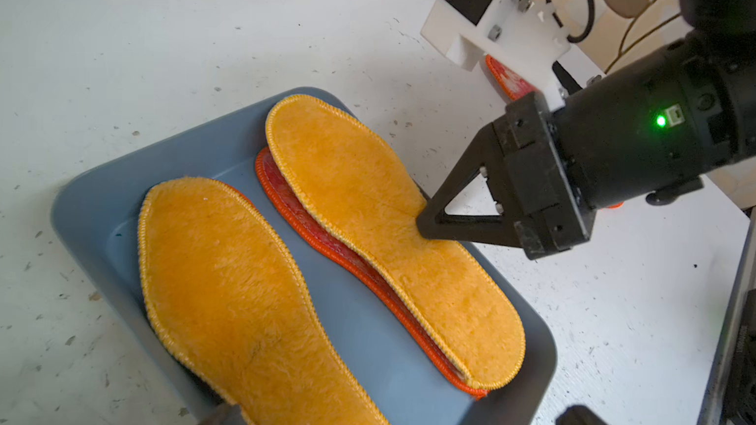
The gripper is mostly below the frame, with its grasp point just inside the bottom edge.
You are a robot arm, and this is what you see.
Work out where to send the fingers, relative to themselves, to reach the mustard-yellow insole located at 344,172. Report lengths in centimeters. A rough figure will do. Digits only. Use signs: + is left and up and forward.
(+4, +2, +17)

